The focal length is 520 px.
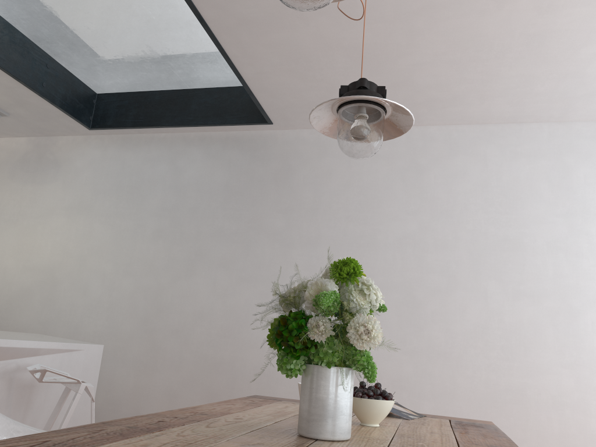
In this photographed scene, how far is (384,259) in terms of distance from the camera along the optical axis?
11.1ft

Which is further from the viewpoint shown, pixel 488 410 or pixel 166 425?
pixel 488 410

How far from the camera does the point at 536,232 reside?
319 centimetres

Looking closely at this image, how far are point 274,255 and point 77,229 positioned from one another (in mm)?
1630

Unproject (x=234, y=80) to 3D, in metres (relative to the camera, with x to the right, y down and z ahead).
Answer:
(-0.46, -1.04, 3.76)

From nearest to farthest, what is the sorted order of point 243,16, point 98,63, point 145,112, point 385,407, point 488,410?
point 385,407 < point 243,16 < point 488,410 < point 98,63 < point 145,112

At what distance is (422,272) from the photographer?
10.8 ft

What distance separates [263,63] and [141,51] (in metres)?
1.06

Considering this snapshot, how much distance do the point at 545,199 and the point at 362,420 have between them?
7.52 ft

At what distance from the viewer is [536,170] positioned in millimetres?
3289

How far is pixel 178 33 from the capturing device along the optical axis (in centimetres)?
325

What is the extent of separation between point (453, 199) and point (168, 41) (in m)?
2.12

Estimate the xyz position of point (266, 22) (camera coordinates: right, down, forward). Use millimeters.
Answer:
(-156, -1002, 2579)

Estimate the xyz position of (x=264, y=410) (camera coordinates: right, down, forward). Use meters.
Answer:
(-0.11, 0.61, 1.69)

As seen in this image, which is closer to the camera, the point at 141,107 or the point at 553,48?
the point at 553,48

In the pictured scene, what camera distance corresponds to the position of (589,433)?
9.37 feet

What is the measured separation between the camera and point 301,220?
11.8 feet

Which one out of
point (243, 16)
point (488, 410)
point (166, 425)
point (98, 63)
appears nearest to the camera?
point (166, 425)

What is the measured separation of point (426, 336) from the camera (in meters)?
3.19

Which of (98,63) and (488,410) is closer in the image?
(488,410)

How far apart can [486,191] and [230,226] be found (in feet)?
5.76

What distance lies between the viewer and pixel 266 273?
3553 millimetres

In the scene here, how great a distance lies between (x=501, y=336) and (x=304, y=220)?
145 centimetres
